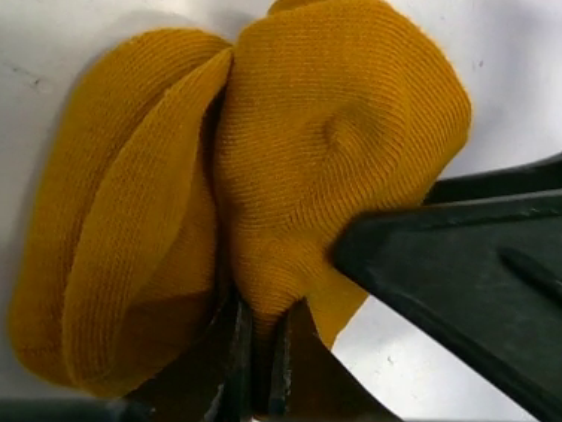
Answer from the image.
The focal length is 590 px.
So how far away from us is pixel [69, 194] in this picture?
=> About 11.0 cm.
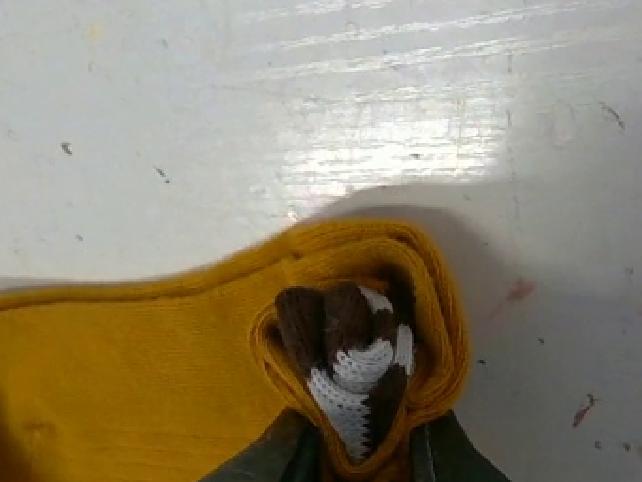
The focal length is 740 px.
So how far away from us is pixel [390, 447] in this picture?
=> About 12.3 cm.
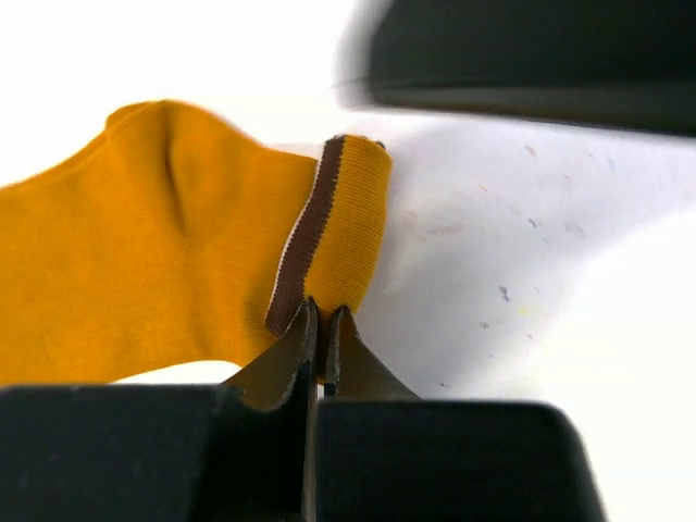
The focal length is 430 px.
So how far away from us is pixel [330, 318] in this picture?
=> About 13.0 cm.
